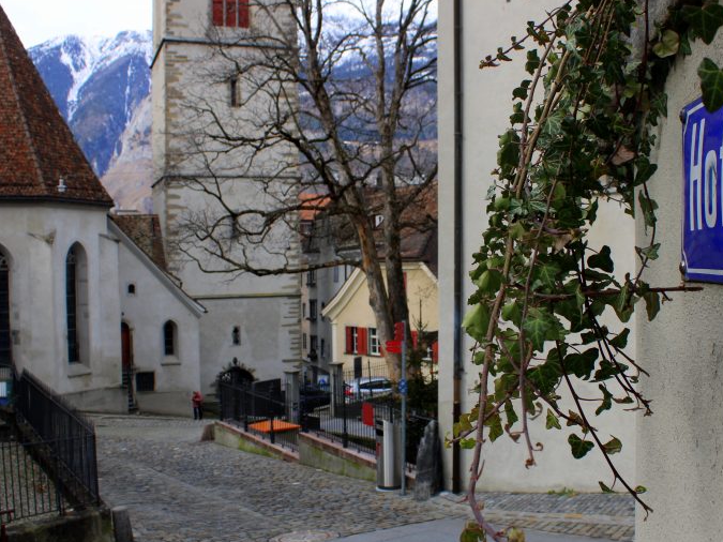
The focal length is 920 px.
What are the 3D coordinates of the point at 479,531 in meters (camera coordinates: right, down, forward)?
(0.25, 0.55, 1.95)

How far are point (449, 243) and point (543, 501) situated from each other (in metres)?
4.03

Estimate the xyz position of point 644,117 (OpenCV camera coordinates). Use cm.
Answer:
(81, -44, 265)

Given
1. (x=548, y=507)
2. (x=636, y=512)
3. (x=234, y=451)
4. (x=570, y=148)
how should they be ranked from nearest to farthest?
(x=570, y=148)
(x=636, y=512)
(x=548, y=507)
(x=234, y=451)

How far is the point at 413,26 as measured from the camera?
25.3 metres

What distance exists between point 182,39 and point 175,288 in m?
11.2

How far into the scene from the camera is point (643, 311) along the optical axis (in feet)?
9.87

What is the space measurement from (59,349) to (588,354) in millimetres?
28301

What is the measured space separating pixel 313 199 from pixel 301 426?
268 inches

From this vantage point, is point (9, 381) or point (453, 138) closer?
point (453, 138)

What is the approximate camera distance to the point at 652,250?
2365mm

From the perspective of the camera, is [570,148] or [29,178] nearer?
[570,148]

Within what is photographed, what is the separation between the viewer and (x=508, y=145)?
8.19 ft

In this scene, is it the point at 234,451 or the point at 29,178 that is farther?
the point at 29,178

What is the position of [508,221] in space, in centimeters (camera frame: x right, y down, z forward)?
(38, -13, 240)

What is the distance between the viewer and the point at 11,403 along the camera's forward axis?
71.8 feet

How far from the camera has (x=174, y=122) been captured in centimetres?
3883

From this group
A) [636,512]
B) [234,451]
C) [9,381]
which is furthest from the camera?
[9,381]

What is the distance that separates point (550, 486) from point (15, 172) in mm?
21341

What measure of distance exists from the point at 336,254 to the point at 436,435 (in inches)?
1505

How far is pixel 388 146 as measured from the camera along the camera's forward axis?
22.9 meters

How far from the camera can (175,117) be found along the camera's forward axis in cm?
3883

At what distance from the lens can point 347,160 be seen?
75.0 ft
